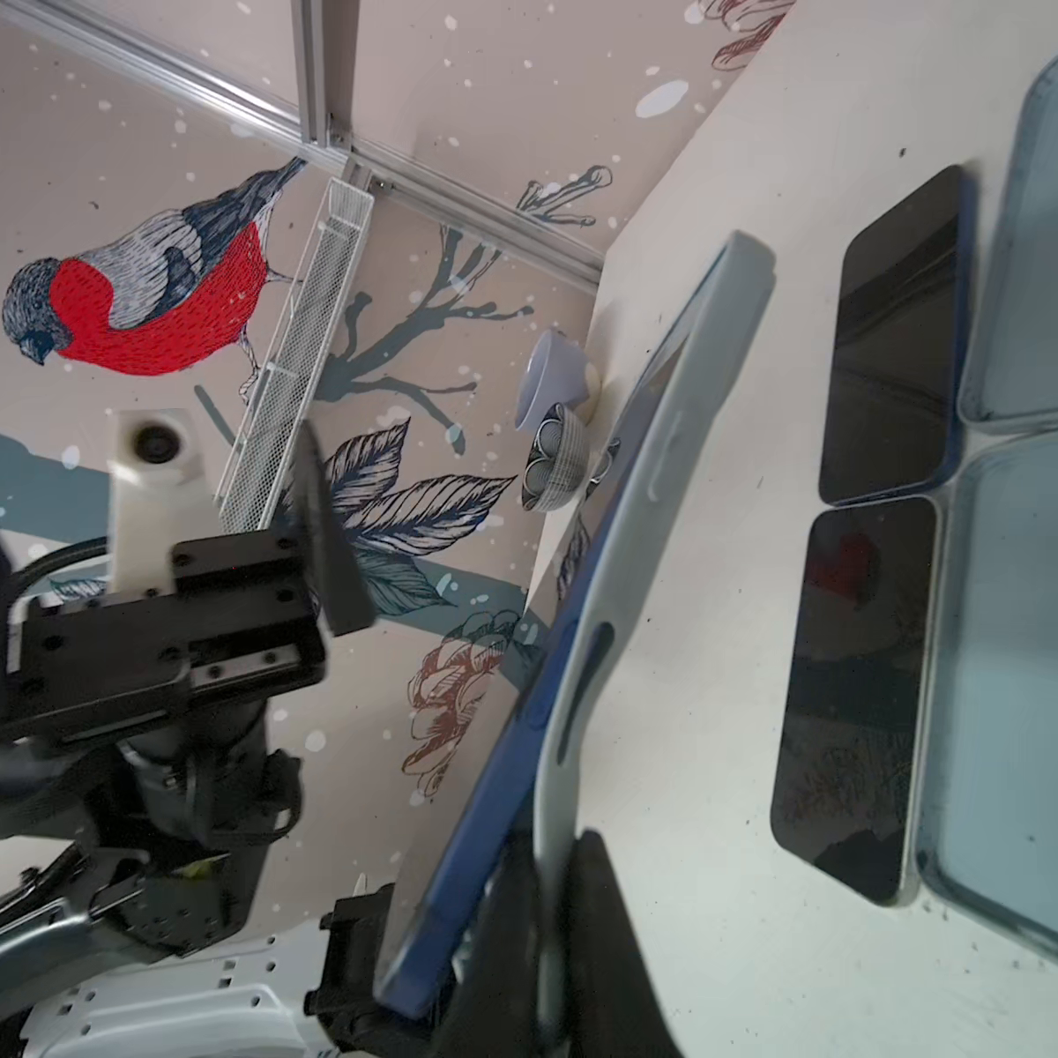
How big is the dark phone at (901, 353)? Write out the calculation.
Physical size ≈ 14.7 cm
Edges: (886, 495), (920, 188)
Size in pixels = √((920 - 886)² + (495 - 188)²) = 309 px
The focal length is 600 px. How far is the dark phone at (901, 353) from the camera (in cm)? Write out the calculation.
Distance from the camera = focal length × physical size / size in pixels = 600 × 14.7 / 309 = 28.5 cm
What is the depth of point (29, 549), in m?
0.646
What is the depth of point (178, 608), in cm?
23.7
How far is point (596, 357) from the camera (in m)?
0.757
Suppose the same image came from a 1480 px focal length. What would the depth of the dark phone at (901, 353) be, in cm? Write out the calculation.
Distance from the camera = focal length × physical size / size in pixels = 1480 × 14.7 / 309 = 70.4 cm
